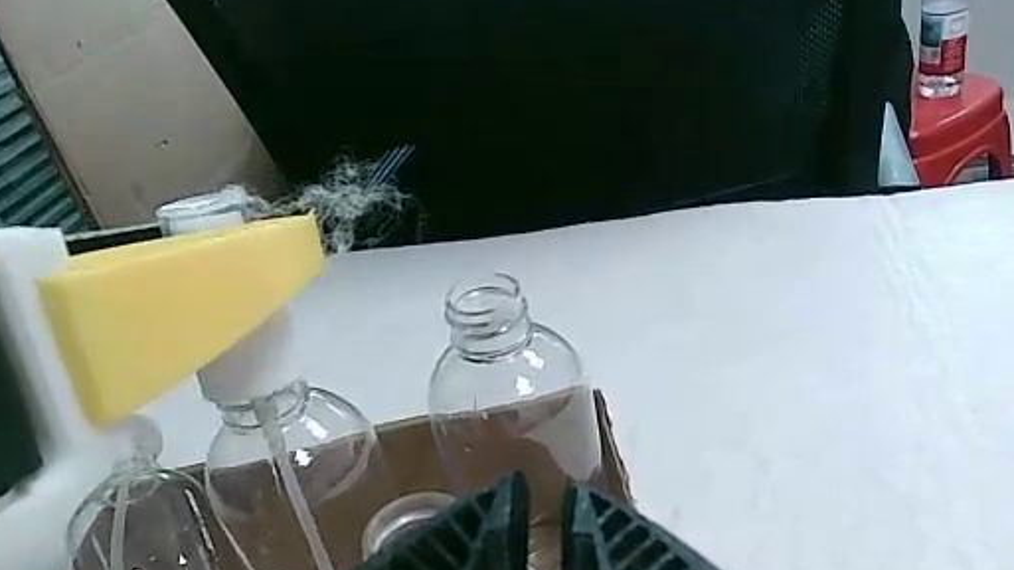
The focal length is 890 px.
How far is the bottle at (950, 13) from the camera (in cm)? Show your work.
Real span ≈ 7.7 cm
Edges: (921, 12), (969, 14)
Span in the image = √((969 − 921)² + (14 − 12)²) = 48 px
Depth = focal length × real span ÷ span in the image = 890 × 7.7 ÷ 48 = 142.8 cm
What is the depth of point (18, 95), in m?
1.238
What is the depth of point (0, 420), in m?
0.134
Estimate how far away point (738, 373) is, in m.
0.380
